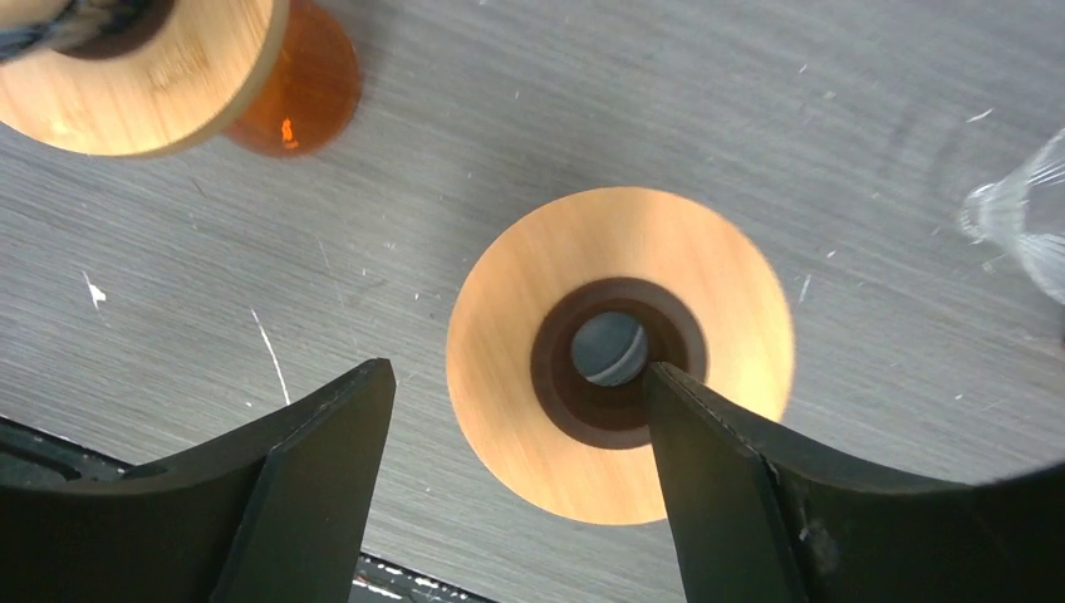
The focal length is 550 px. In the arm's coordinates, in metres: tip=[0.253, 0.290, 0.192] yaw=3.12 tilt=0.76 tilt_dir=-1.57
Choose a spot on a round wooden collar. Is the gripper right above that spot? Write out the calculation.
Round wooden collar: pixel (619, 250)
Where the gripper would land: (518, 349)
Gap right in the picture: about 0.034 m
Gap up in the picture: about 0.034 m
Picture right, in the arm's axes = (cos(yaw), sin(yaw)) = (cos(3.12), sin(3.12)) = (-1.000, 0.022)
Picture up, in the arm's axes = (-sin(yaw), cos(yaw)) = (-0.022, -1.000)
Move = gap right * picture right + gap up * picture up = 0.034 * (-1.000, 0.022) + 0.034 * (-0.022, -1.000) = (-0.035, -0.033) m
Goal = tip + move = (0.253, 0.290) + (-0.035, -0.033) = (0.218, 0.257) m
Distance to move = sqrt((-0.035)^2 + (-0.033)^2) = 0.048 m
Lined up (within 0.02 m)? 0.048 >= 0.02, so no
